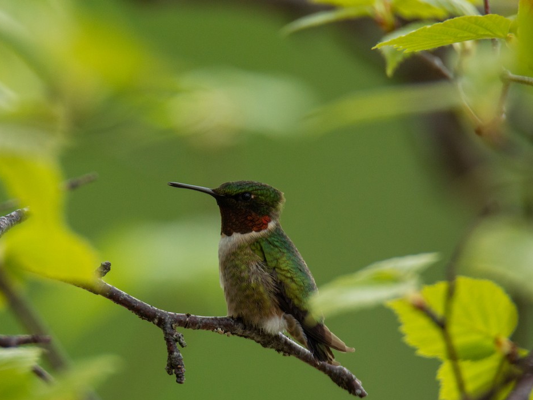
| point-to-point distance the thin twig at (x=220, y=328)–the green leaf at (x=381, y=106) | 4 in |
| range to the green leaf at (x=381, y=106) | 14 in |
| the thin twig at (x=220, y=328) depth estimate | 12 in |
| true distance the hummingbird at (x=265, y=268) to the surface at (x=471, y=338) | 4 in |
